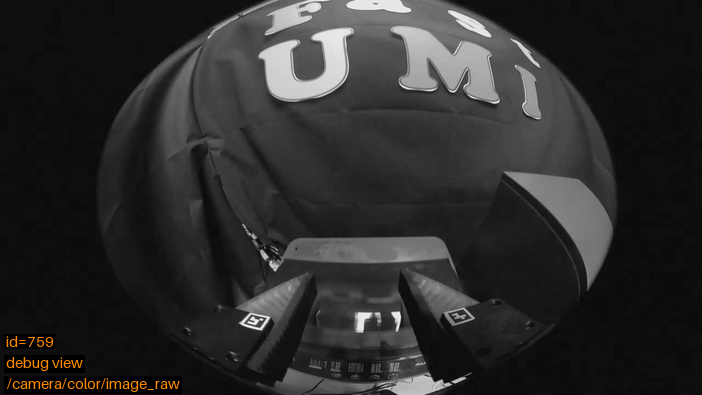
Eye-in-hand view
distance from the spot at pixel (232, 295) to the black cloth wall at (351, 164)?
87.1 cm

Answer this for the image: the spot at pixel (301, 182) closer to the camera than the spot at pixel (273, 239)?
Yes

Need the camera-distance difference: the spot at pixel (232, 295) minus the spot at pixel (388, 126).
9.2 cm

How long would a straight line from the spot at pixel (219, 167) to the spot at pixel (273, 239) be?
46.7 cm

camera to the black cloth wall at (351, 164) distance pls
60.2 cm

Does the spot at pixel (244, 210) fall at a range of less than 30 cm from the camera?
No

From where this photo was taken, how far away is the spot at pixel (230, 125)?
49.2 cm

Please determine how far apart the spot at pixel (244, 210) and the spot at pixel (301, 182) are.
28.9 cm

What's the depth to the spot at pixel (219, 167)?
51.8 cm

